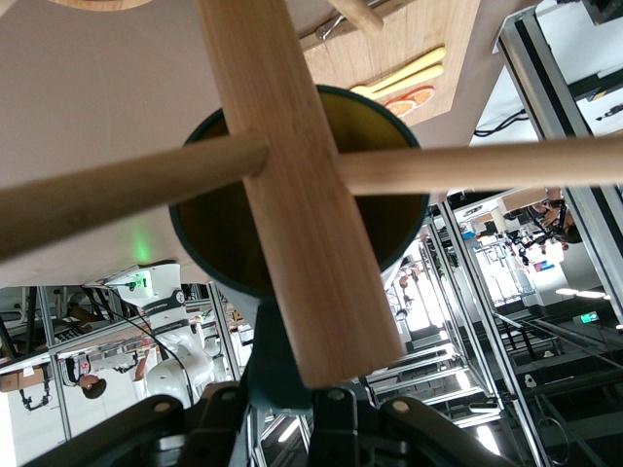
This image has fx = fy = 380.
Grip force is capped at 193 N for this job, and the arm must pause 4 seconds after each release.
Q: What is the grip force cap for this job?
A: 193 N
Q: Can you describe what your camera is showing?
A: The view looks upside down and shows a wooden post with pegs in front of a dark-rimmed cup, with a light tabletop, a white robot arm, metal framing and people in the background.
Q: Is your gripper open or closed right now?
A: It looks mostly closed, with the fingers on either side of a dark green part.
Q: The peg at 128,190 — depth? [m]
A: Around 0.06 m.
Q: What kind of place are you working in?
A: You are at a table in an indoor lab or workshop with metal frames and robot equipment around.
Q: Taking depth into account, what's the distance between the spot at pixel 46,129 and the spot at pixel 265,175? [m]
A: Around 0.44 m.
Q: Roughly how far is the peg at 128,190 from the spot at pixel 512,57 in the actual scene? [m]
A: Around 0.57 m.
